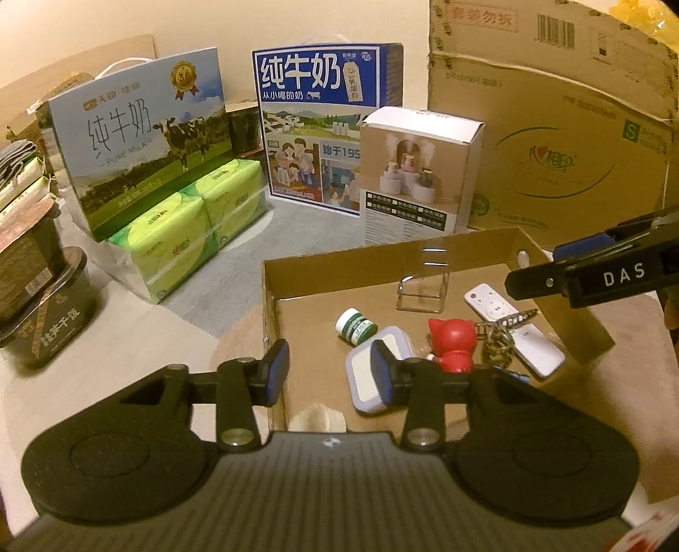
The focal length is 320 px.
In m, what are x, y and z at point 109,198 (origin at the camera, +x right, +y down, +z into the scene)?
(-0.278, -0.088, 0.319)

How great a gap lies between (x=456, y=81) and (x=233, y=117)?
370mm

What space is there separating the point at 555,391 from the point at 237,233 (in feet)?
1.563

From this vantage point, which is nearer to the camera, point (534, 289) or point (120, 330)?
point (534, 289)

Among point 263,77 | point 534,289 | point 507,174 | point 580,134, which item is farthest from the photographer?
point 263,77

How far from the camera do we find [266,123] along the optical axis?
0.482m

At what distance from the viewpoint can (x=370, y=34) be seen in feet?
2.744

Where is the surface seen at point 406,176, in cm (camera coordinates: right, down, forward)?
(8.6, -10.6, 34.4)

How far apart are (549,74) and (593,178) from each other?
0.158 metres

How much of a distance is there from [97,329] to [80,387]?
0.306 ft

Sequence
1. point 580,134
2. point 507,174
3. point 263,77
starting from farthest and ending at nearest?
point 263,77, point 507,174, point 580,134

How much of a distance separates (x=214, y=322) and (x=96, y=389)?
17.0cm

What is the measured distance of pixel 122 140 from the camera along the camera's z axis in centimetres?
30.5

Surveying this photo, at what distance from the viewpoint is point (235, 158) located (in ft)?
1.765

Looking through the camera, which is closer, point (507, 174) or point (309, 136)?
point (507, 174)

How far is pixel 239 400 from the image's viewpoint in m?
0.076

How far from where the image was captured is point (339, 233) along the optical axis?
474 millimetres

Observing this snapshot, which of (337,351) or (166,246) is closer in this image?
(337,351)

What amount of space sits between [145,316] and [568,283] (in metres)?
0.429

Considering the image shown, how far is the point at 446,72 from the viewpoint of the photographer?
0.351m

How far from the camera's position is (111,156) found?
300mm

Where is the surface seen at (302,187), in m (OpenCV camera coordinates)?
(-0.049, -0.141, 0.531)

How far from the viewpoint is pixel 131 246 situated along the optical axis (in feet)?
1.034
